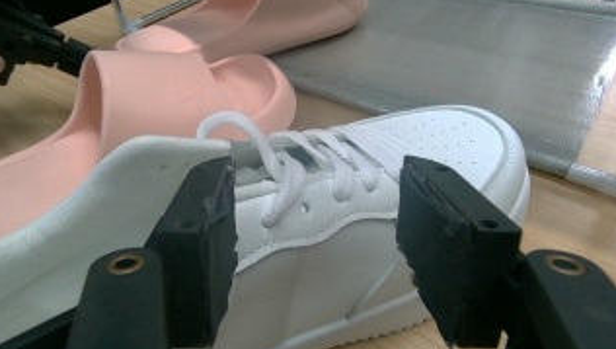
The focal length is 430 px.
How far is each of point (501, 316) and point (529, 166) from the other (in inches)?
8.81

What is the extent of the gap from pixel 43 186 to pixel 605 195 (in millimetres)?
324

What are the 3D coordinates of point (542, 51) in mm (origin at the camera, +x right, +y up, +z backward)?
(198, 104, -367)

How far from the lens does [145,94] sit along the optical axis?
9.29 inches

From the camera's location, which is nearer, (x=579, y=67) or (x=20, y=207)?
(x=20, y=207)

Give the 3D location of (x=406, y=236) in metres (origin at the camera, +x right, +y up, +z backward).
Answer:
(0.022, -0.014, -0.097)

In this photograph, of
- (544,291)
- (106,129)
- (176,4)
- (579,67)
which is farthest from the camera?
(176,4)

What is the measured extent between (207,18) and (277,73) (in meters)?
0.145

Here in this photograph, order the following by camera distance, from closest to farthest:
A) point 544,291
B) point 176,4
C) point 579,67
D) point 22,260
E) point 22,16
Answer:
point 544,291 < point 22,260 < point 22,16 < point 579,67 < point 176,4

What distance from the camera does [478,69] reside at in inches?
13.92

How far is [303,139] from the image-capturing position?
0.567 feet

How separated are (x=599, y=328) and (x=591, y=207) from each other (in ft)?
0.731

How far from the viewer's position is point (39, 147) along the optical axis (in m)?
0.268

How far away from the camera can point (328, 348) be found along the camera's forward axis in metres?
0.179

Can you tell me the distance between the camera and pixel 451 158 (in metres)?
0.192

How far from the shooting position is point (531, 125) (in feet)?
0.970

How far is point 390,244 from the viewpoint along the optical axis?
0.159m

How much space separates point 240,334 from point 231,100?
18.8 centimetres

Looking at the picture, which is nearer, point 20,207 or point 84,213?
point 84,213

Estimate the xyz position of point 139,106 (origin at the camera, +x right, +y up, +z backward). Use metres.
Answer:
(-0.095, 0.038, -0.231)

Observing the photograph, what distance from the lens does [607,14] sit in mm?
409

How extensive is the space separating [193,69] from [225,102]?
1.23 inches

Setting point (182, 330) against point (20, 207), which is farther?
point (20, 207)
